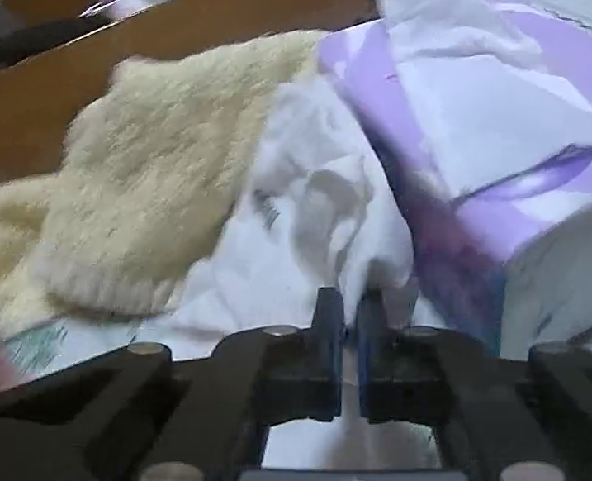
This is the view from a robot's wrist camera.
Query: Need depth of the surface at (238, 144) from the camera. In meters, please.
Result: 0.231 meters.
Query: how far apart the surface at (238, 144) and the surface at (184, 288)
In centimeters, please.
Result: 5.8 centimeters.
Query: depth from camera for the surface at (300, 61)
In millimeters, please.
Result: 239 millimeters.
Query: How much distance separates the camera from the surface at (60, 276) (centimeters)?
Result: 22.6 centimeters.
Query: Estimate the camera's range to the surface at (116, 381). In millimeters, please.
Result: 87 millimeters.
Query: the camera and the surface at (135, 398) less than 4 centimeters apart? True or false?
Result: False.
